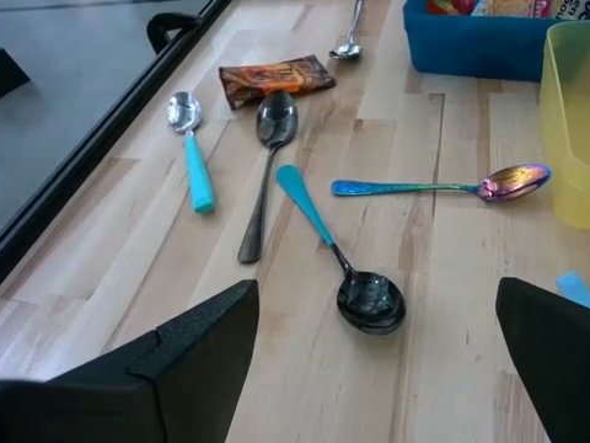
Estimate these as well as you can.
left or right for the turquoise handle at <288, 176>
Left
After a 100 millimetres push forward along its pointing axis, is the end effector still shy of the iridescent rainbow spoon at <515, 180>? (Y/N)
Y
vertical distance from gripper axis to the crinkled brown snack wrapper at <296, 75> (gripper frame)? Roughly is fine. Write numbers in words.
Up sixty-one millimetres
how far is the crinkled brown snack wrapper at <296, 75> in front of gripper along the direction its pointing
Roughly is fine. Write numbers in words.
Three hundred ninety-six millimetres
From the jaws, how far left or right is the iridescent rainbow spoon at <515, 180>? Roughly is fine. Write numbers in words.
Right one hundred twenty-four millimetres
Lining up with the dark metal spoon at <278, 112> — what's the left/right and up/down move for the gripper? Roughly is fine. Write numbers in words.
Left seventy-six millimetres, then up twenty-five millimetres
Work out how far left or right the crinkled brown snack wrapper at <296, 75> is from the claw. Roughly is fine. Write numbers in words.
Left sixty-five millimetres
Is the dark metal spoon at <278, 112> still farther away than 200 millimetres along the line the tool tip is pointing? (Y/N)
Y
